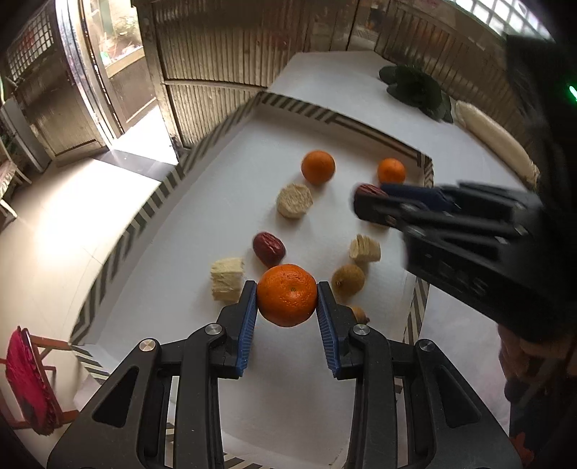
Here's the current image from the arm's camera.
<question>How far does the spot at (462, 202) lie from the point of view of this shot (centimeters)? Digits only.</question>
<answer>11.2</answer>
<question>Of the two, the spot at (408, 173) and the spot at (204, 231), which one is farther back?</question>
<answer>spot at (408, 173)</answer>
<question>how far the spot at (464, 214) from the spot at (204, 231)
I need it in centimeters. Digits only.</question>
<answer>20.0</answer>
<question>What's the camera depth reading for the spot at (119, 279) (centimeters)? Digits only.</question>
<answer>14.2</answer>
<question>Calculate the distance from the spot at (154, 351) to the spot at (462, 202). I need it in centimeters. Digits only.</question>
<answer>18.4</answer>
